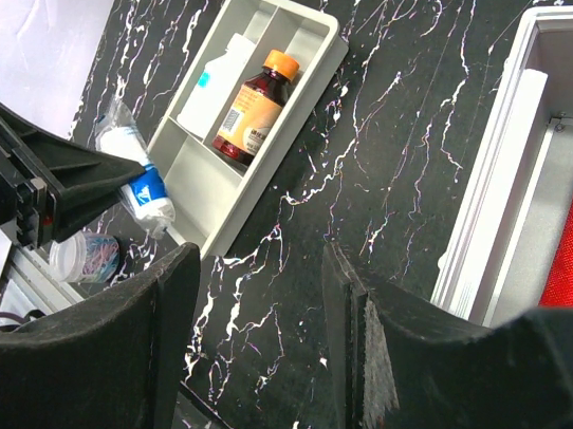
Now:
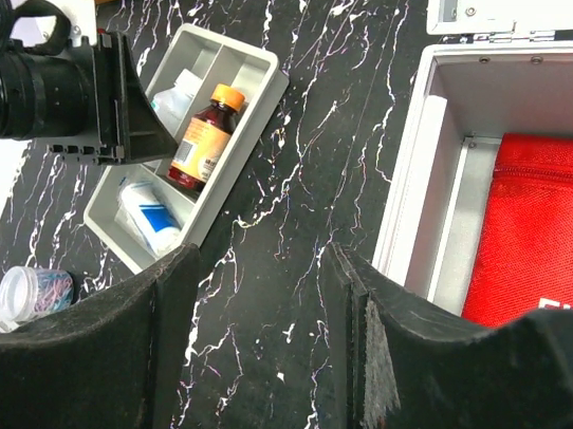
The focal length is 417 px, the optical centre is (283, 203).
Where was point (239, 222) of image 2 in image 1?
[287, 198]
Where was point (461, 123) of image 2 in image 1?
[551, 101]
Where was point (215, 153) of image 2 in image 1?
[262, 124]
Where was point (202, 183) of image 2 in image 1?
[249, 155]
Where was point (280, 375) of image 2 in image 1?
[323, 360]
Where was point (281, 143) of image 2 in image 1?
[337, 116]
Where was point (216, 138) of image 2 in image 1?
[264, 108]
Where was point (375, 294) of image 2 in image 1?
on the gripper
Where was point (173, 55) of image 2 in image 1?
[225, 18]
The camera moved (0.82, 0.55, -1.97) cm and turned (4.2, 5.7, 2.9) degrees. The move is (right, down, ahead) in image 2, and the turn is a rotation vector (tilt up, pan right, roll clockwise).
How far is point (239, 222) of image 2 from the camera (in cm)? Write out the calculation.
In image 1: (287, 198)
Lens distortion: small
With the camera's turn undone = (287, 198) rotated by (-4.2, -5.7, -2.9) degrees = (246, 230)
Parallax in y = 230 − 222 = 8 px, too small to triangulate
Estimated depth ≈ 38.0 cm
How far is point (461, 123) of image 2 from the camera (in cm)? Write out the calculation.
In image 1: (551, 101)
Lens distortion: small
With the camera's turn undone = (551, 101) rotated by (-4.2, -5.7, -2.9) degrees = (488, 126)
Parallax in x = 488 − 461 = 27 px
Pixels from centre = 488 − 283 = 205 px
Depth = (focal length × move right − pixels from centre × move ahead) / parallax = (417 × 0.82 − 205 × (-1.97)) / 27 = (341.94 − (-403.85)) / 27 = 745.79 / 27 = 27.6 cm
